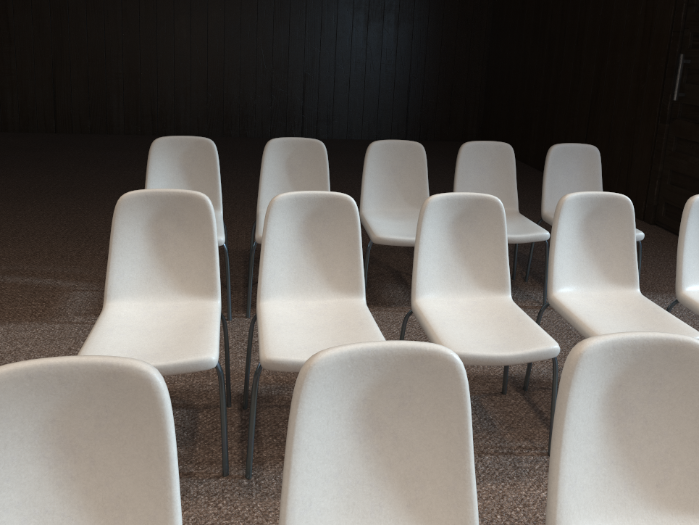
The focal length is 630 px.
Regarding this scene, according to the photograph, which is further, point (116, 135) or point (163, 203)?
point (116, 135)

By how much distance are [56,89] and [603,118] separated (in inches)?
259

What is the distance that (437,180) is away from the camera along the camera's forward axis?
6722mm

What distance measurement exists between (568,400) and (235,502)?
1.25 m

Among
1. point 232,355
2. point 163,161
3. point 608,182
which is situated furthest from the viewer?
point 608,182

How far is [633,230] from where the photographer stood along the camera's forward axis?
9.16ft

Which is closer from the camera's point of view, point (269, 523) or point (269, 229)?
point (269, 523)

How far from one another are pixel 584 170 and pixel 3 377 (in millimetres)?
3611

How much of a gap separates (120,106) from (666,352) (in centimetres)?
793

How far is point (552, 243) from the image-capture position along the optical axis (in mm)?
2741

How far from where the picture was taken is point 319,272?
102 inches

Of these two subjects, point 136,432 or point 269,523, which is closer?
point 136,432

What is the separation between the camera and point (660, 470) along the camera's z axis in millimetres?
1565

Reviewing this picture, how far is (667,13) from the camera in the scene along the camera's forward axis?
199 inches

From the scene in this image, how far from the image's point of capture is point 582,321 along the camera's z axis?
253cm

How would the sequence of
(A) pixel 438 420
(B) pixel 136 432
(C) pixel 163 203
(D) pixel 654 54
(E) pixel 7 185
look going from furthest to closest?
(E) pixel 7 185 > (D) pixel 654 54 > (C) pixel 163 203 > (A) pixel 438 420 > (B) pixel 136 432

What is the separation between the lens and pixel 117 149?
24.1 ft

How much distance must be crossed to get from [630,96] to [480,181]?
2641 millimetres

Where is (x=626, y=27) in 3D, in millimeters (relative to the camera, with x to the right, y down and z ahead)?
(2572, -2161, 5610)

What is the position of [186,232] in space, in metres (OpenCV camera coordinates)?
(-0.64, -0.12, 2.49)

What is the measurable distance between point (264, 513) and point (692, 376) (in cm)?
137

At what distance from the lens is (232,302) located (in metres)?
3.66

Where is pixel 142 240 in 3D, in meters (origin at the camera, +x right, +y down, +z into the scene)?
(-0.80, -0.09, 2.47)
